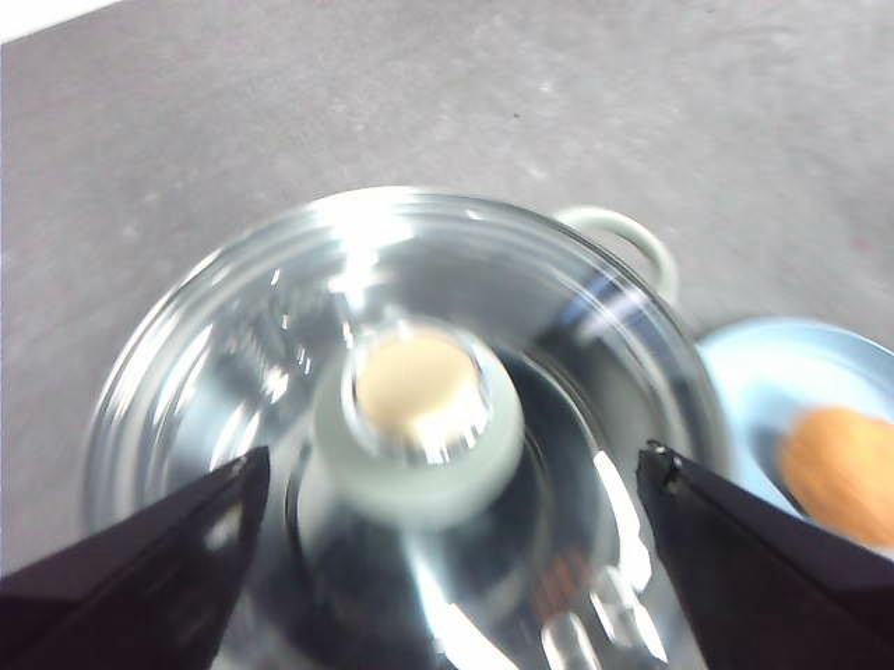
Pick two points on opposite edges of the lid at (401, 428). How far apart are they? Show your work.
Physical size: about 24.0 cm
Opposite edges: (94, 427), (720, 431)
Size in pixels = sqrt((720 - 94)^2 + (431 - 427)^2) = 626 px
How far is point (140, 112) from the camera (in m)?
0.49
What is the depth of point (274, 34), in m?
0.53
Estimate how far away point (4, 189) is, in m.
0.45
